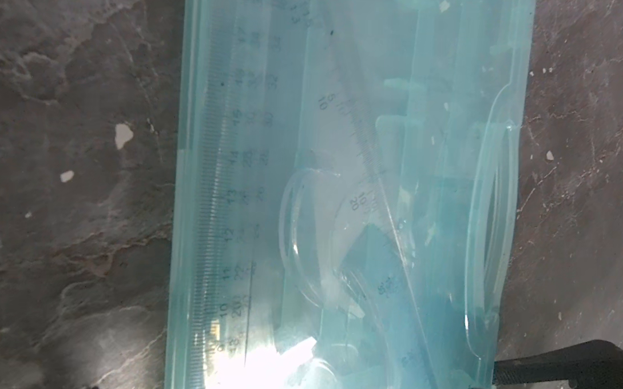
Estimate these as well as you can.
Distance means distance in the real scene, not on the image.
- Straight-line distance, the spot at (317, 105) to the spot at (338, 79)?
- 1.3 cm
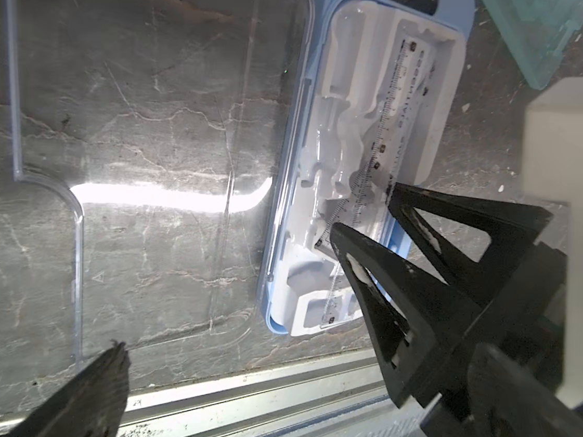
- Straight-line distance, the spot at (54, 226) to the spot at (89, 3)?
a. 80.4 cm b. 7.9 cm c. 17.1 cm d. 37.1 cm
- b
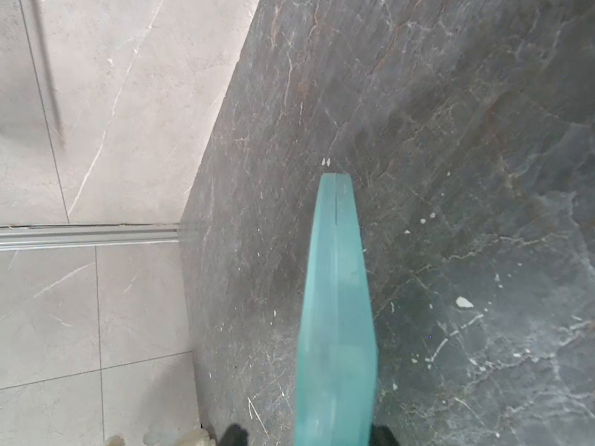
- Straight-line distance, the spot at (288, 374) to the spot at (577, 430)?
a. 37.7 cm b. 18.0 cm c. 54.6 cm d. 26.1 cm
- d
